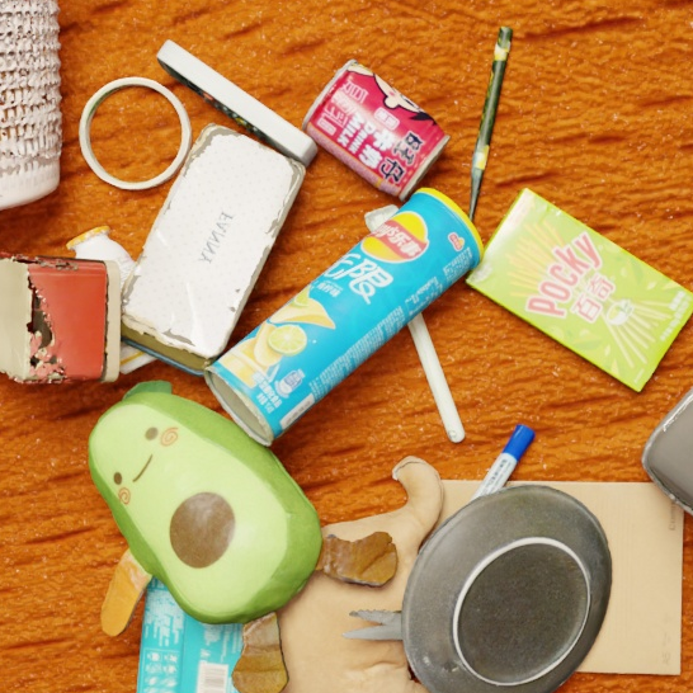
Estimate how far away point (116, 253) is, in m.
0.853
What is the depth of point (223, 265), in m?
0.816
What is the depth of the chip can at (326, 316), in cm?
82.5
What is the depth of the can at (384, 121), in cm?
86.3
